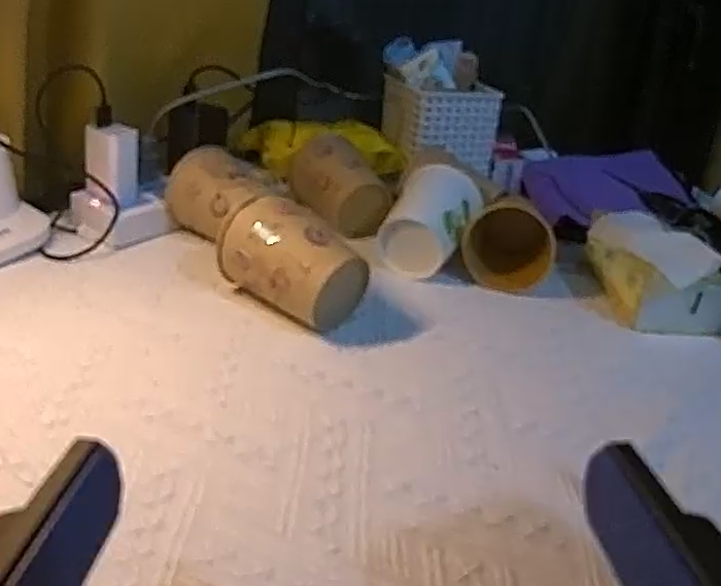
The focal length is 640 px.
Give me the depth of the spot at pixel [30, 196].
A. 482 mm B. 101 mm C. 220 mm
A
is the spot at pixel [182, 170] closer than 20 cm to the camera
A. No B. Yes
A
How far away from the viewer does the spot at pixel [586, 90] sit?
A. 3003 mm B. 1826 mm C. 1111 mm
C
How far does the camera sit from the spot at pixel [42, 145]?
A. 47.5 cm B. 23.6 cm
A
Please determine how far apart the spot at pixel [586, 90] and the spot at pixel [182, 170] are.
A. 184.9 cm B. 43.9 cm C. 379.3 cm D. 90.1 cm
D
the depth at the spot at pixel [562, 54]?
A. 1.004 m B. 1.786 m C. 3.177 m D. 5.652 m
A
